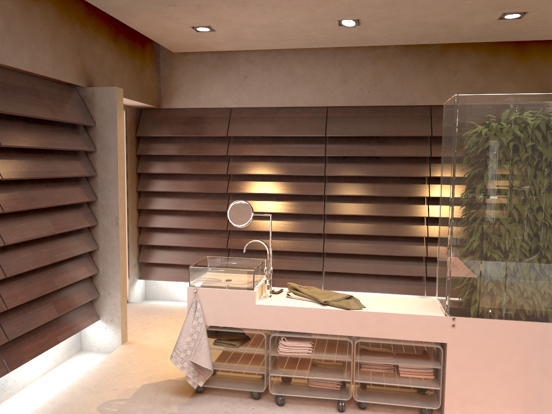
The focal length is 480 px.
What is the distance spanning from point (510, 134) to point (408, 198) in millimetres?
2127

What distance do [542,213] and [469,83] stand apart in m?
2.27

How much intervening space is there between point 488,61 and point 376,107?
3.49ft

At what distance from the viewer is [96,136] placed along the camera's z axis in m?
3.65

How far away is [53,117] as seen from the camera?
10.3 feet

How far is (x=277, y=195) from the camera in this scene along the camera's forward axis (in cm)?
483

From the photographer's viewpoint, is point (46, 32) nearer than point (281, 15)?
Yes

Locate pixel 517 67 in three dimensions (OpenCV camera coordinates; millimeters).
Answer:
(2178, -1258, 4317)

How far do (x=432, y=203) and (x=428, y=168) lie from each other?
332mm

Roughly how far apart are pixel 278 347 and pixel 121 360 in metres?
1.34

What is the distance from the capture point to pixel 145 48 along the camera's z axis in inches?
180

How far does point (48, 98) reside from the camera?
10.5 feet

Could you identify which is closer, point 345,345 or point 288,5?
point 345,345

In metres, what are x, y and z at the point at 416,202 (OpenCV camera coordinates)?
(1.34, -0.04, 4.57)

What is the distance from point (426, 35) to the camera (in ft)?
12.9

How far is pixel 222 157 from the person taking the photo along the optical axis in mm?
4897

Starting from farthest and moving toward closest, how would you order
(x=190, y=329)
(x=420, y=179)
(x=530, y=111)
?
(x=420, y=179) > (x=190, y=329) > (x=530, y=111)

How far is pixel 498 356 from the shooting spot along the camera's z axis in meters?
2.60

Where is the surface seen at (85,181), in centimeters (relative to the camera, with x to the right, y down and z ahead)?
(-145, -19, 366)

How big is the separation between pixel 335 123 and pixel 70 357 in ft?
10.1

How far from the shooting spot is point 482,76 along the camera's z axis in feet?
14.3

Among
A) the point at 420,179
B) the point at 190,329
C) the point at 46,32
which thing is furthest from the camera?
the point at 420,179
